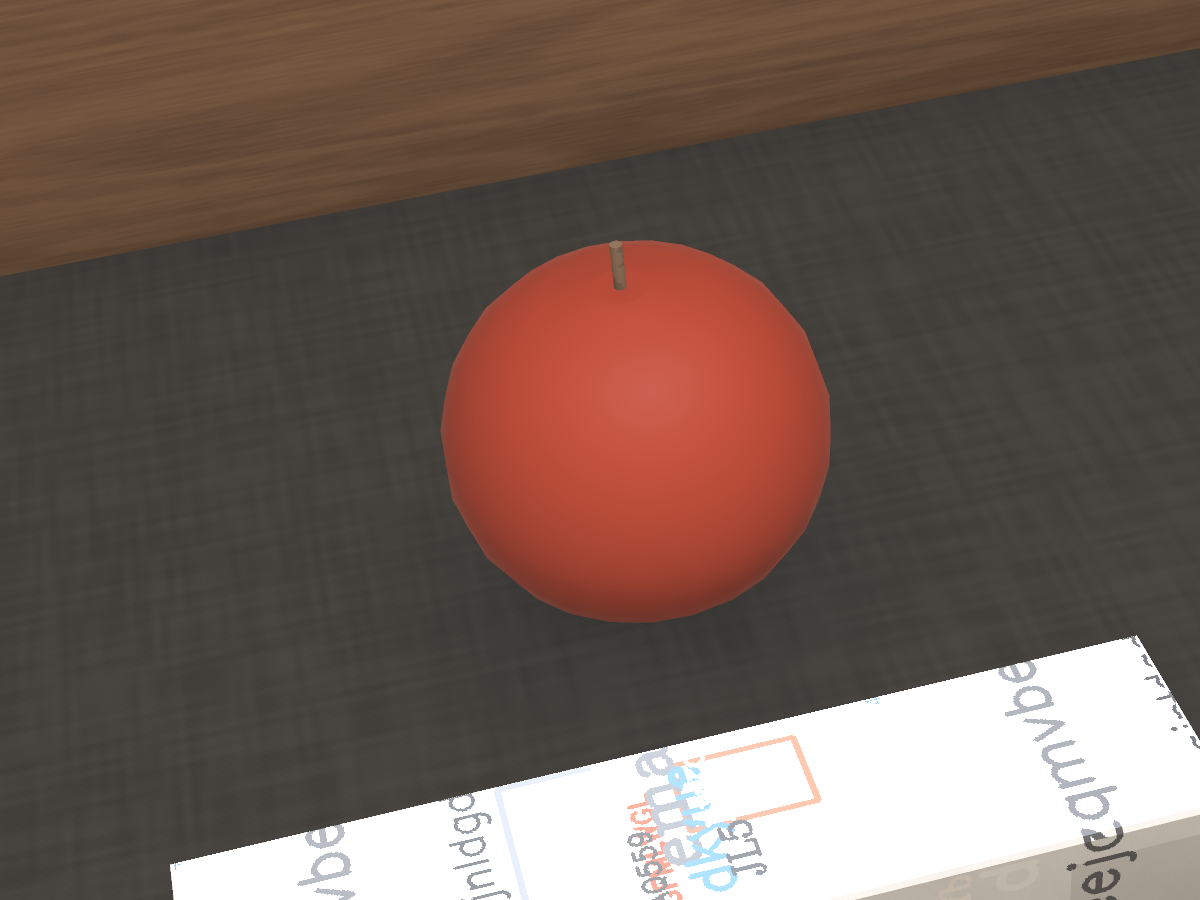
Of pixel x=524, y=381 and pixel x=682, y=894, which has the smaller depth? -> Pixel x=682, y=894.
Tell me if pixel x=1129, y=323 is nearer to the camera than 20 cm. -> no
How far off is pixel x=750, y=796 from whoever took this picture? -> Roughly 39 cm from the viewpoint.
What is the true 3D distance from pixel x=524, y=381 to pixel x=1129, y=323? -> Around 18 cm.
